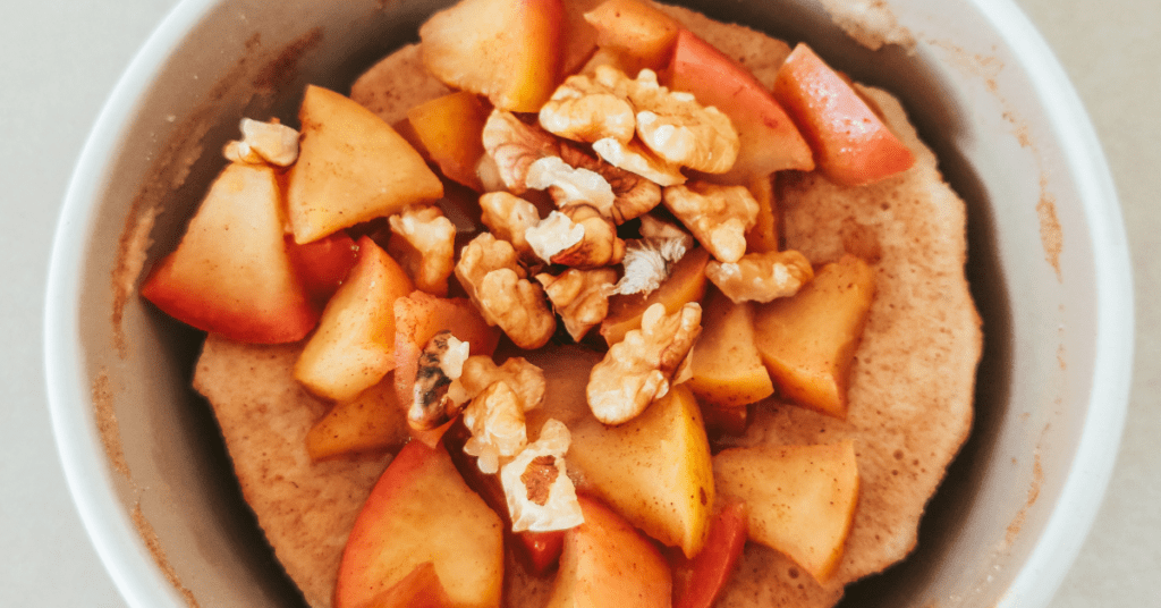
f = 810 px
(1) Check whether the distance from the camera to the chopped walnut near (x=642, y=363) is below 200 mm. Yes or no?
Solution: yes
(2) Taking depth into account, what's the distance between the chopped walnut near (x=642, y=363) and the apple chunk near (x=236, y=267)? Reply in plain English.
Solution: Roughly 60 mm in a straight line.
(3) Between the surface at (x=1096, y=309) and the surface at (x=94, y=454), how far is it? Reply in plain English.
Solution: About 134 mm apart.
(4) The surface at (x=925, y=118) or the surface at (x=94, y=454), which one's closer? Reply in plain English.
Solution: The surface at (x=94, y=454) is closer.
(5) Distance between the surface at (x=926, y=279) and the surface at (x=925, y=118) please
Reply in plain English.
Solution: Around 29 mm, point to point.
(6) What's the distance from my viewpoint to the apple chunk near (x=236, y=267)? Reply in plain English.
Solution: That's 116 mm.
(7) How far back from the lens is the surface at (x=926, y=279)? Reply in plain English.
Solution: The camera is 123 mm from the surface at (x=926, y=279).
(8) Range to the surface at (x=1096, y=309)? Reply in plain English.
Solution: Approximately 109 mm.
